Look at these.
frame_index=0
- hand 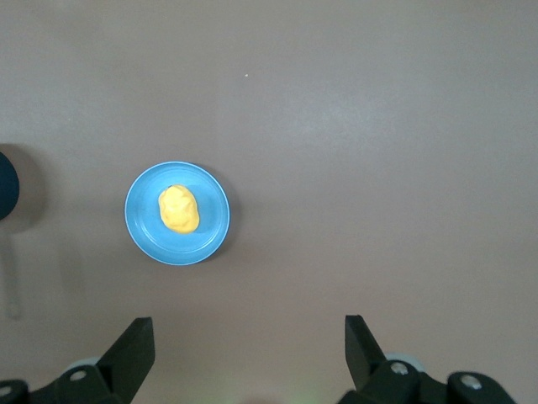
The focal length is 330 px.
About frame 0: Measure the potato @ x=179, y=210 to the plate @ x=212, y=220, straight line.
It's about 7.1 cm.

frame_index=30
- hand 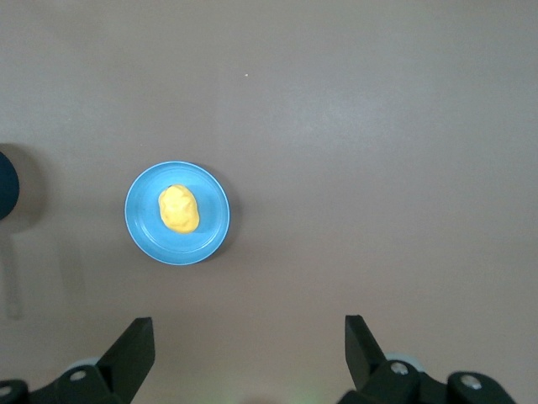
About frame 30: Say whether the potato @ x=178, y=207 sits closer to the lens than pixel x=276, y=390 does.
yep

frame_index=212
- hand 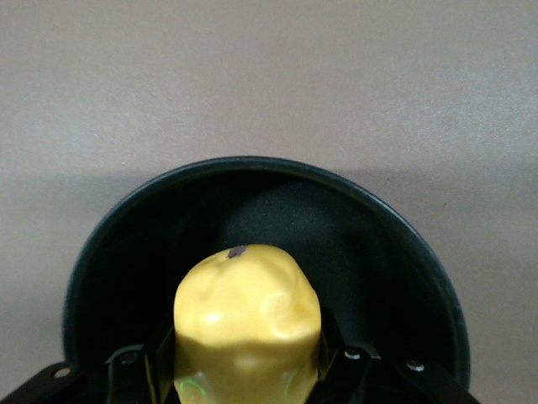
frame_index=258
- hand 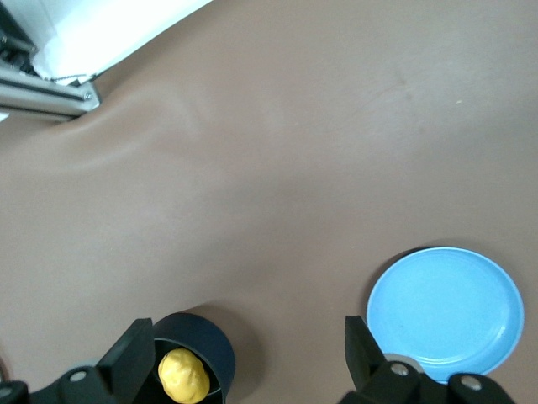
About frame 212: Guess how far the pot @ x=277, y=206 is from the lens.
The camera is 20.8 cm from the pot @ x=277, y=206.

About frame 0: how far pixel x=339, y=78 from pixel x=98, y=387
They're about 59.5 cm apart.

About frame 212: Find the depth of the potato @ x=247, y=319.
That's 12.1 cm.

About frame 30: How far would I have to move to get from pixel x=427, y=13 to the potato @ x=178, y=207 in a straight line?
The distance is about 55.9 cm.

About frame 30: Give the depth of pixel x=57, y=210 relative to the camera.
Roughly 63.2 cm from the viewpoint.

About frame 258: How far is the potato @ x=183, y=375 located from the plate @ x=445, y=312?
It's about 39.0 cm.

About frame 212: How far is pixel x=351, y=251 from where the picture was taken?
Estimated at 20.5 cm.

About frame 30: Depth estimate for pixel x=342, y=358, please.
It's 66.7 cm away.

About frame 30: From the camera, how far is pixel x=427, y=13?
57.1 cm.

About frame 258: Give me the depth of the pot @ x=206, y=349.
Roughly 45.7 cm from the viewpoint.

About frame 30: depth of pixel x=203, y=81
59.3 cm, roughly.

